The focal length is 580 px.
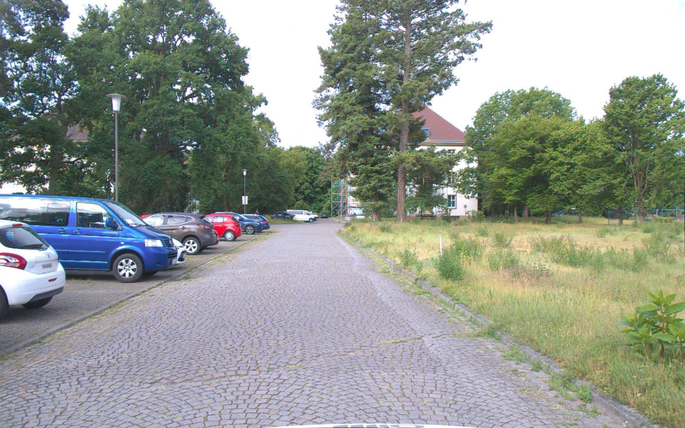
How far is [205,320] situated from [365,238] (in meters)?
23.9

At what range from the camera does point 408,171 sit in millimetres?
52556

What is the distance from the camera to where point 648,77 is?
4461cm

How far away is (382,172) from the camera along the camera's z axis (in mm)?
55320

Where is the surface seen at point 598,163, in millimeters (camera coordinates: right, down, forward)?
(21670, -3907, 49900)

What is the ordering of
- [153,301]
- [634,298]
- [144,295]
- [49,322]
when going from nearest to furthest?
[49,322], [634,298], [153,301], [144,295]

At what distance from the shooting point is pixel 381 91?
58.0 metres

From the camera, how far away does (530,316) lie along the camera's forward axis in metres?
7.39

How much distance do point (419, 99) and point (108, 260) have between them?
135 ft

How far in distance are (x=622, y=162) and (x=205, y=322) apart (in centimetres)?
4163

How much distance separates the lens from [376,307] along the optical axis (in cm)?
964

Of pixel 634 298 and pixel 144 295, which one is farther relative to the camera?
pixel 144 295

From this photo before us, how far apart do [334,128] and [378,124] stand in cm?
480

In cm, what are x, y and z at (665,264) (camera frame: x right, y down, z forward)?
(757, 123, 1372)

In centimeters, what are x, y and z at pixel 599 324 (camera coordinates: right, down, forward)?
(293, 126, 673)

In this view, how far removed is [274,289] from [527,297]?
5.00 meters

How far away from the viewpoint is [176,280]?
15.0 meters

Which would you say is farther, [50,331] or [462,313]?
[462,313]

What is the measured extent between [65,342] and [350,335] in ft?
12.0

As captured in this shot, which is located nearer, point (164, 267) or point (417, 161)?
point (164, 267)

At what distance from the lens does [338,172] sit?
188 feet

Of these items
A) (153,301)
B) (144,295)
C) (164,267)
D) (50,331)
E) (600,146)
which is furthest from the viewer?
(600,146)

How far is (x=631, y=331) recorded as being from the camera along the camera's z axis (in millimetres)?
5294
